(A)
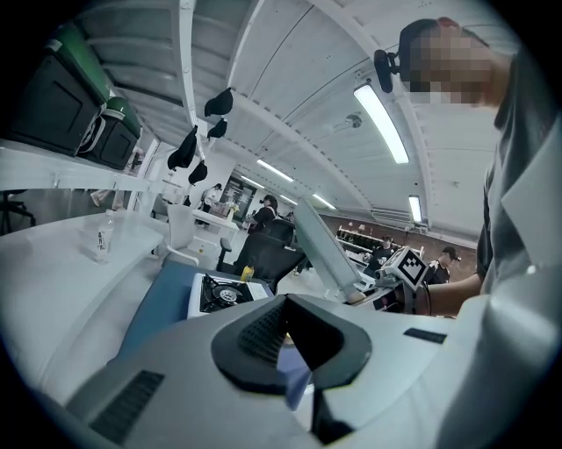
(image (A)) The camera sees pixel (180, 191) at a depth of 4.08 metres.
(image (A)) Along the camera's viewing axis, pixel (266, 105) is 1.89 metres out.
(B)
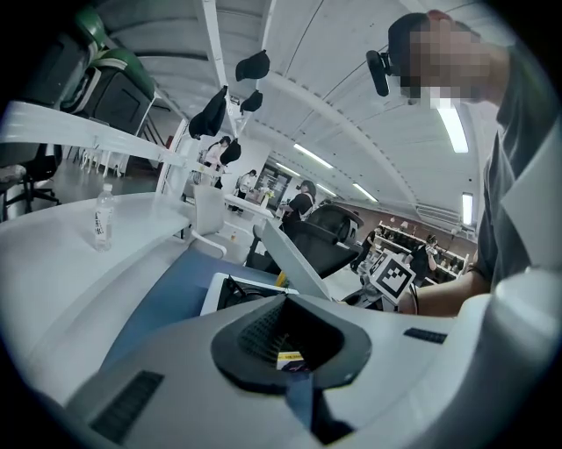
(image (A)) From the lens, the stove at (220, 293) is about 0.45 metres away.
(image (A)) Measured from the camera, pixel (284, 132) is 2.25 metres away.
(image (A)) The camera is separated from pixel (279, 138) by 2.72 metres.
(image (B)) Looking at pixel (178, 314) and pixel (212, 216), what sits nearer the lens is pixel (178, 314).
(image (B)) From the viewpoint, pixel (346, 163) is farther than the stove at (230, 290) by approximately 3.14 metres.
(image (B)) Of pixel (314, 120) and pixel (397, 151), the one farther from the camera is pixel (314, 120).
